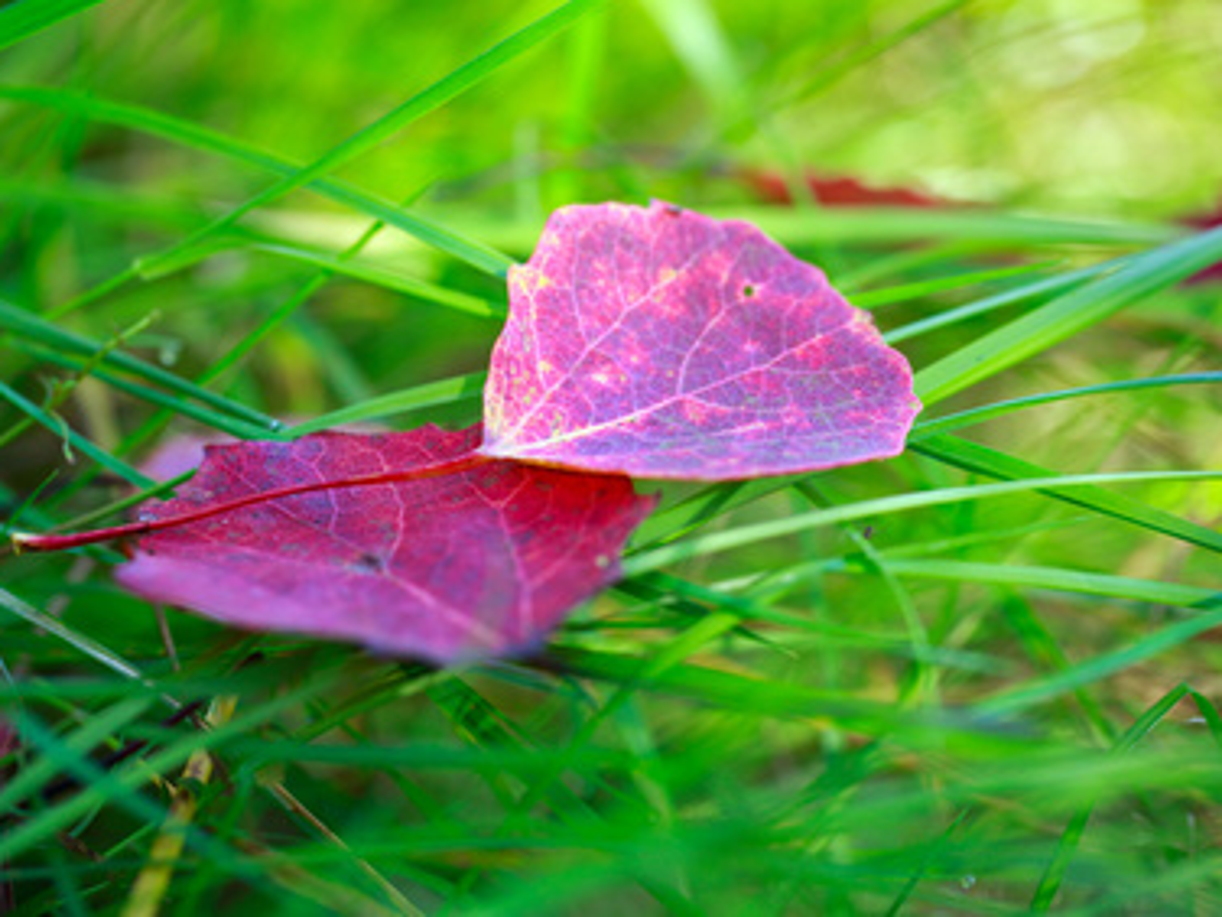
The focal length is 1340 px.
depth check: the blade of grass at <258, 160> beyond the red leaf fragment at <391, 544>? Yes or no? Yes
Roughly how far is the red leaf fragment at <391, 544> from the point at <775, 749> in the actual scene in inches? 2.7
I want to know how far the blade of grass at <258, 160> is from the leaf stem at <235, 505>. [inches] 2.4
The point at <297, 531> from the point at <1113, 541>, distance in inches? 5.1
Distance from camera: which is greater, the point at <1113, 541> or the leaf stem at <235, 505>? point at <1113, 541>
